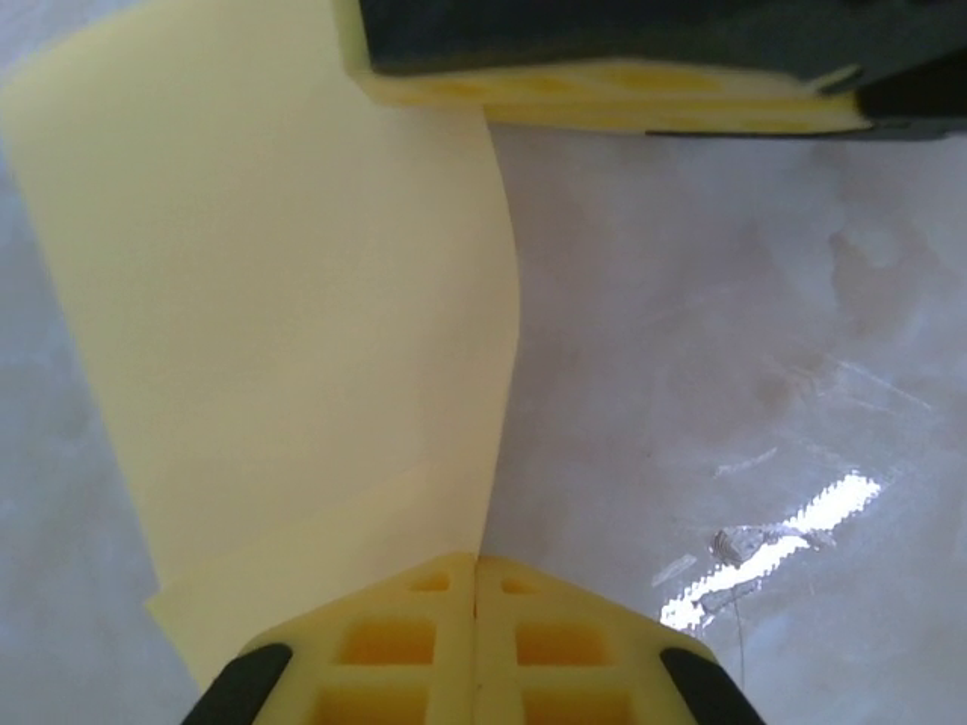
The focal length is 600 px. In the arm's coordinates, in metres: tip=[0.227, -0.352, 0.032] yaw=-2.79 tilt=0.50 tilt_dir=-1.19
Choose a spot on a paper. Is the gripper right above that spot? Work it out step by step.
Paper: pixel (280, 252)
Spot straight below the gripper: (480, 550)
Offset right in the picture ≈ -0.040 m
Offset up in the picture ≈ 0.058 m
Picture right, in the arm's axes = (cos(yaw), sin(yaw)) = (cos(-2.79), sin(-2.79)) = (-0.939, -0.344)
Picture up, in the arm's axes = (-sin(yaw), cos(yaw)) = (0.344, -0.939)
Move = offset right × picture right + offset up × picture up = -0.040 × (-0.939, -0.344) + 0.058 × (0.344, -0.939) = (0.058, -0.041) m
Goal = tip + move = (0.227, -0.352) + (0.058, -0.041) = (0.285, -0.393) m
Length of the move = √(0.058² + (-0.041)²) = 0.071 m
Lined up (within 0.02 m)? 0.071 ≥ 0.02, so no
